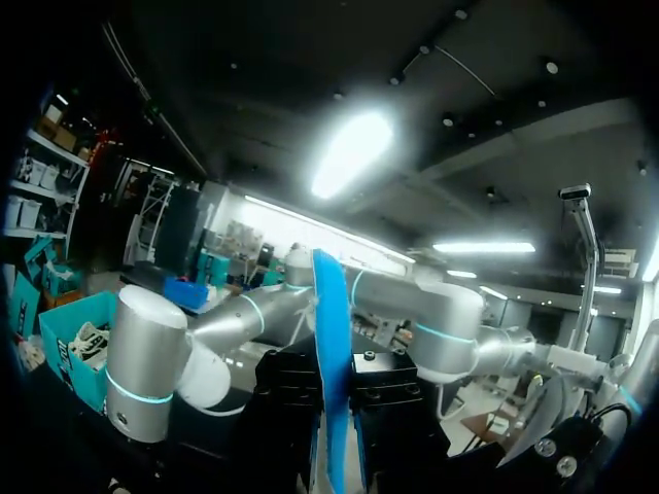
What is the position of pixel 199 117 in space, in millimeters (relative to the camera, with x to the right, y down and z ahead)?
(-2617, -2599, 2930)

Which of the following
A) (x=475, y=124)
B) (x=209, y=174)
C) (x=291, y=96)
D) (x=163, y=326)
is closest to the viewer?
(x=163, y=326)

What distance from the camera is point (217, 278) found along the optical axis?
1.770 m

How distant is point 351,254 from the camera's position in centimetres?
618.7

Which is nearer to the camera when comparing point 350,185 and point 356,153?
point 356,153

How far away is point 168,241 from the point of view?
4.702 feet

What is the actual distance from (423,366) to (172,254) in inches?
73.84

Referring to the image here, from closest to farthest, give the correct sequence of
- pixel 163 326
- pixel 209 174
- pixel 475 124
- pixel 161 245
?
pixel 163 326, pixel 161 245, pixel 475 124, pixel 209 174

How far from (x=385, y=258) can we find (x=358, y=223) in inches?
51.30

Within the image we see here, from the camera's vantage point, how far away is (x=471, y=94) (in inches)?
53.95

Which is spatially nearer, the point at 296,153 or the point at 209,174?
the point at 296,153

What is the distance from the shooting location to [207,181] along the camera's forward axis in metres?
5.606

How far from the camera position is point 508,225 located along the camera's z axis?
356.6cm

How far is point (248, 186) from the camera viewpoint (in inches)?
220.75

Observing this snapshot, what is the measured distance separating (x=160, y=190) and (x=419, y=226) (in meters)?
5.990

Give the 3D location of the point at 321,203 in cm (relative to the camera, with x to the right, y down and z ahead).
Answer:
(-39.4, -137.4, 580.4)

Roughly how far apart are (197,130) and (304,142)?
99.63 inches

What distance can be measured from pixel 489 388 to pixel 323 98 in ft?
18.144

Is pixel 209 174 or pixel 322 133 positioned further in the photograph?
pixel 209 174

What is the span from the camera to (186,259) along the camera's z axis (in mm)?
1482

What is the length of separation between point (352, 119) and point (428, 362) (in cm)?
290.7

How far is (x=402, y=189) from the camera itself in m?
3.552

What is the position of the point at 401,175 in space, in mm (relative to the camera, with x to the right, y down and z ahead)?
(1048, -1270, 3261)
